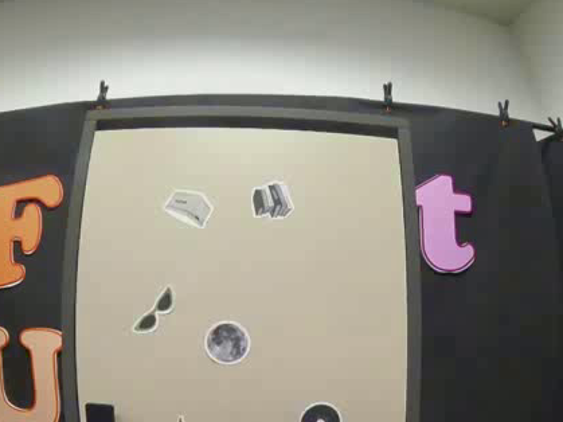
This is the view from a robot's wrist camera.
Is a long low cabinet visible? Nope
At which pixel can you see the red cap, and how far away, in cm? Can't see any red cap
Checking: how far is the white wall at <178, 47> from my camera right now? 151.7 centimetres
